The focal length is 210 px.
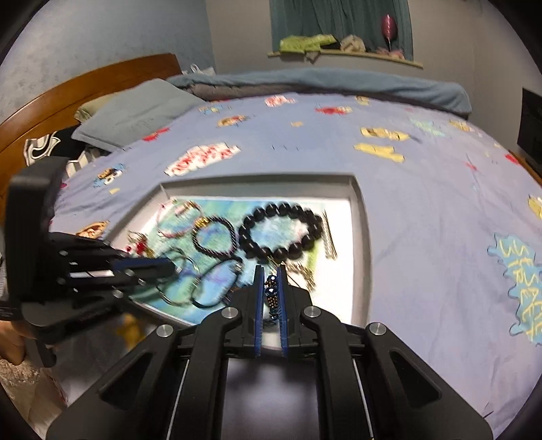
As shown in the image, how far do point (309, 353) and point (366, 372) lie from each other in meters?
0.024

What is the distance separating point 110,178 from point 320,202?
551 millimetres

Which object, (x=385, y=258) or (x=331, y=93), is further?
(x=331, y=93)

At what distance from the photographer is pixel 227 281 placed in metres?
0.180

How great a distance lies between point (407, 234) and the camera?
183 mm

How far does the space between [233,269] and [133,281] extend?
9.2cm

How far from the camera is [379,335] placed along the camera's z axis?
0.061m

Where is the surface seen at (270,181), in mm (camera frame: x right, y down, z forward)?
(2, -50, 253)

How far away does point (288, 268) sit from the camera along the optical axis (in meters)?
0.178

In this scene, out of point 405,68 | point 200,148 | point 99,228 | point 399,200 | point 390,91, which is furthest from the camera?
point 405,68

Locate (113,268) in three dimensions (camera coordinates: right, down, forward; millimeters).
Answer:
(-130, 39, 136)

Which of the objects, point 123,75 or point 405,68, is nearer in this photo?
point 123,75

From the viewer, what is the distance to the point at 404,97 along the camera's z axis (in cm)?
72.0

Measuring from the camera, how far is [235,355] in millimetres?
66

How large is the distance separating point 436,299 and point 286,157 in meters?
0.314

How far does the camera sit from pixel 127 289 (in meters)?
0.125

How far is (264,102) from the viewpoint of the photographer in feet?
2.688

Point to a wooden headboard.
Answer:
(84, 85)
